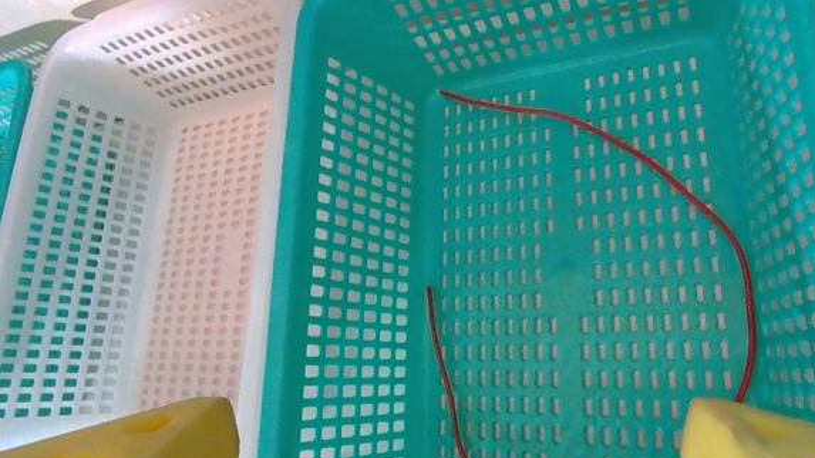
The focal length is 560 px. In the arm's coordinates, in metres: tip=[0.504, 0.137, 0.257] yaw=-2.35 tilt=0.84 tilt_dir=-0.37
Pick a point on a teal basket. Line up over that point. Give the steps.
Teal basket: at (669, 16)
Where the gripper would land: (634, 402)
Error right in the picture ≈ 0.040 m
Error up in the picture ≈ 0.215 m
Picture right, in the arm's axes = (cos(yaw), sin(yaw)) = (cos(-2.35), sin(-2.35)) = (-0.703, -0.711)
Picture up, in the arm's axes = (-sin(yaw), cos(yaw)) = (0.711, -0.703)
Move = error right * picture right + error up * picture up = 0.040 * (-0.703, -0.711) + 0.215 * (0.711, -0.703) = (0.125, -0.180) m
Target = tip + move = (0.504, 0.137) + (0.125, -0.180) = (0.629, -0.043) m
Length of the move = sqrt(0.125^2 + (-0.180)^2) = 0.219 m
Lined up to begin with (within 0.02 m)? 0.219 >= 0.02, so no
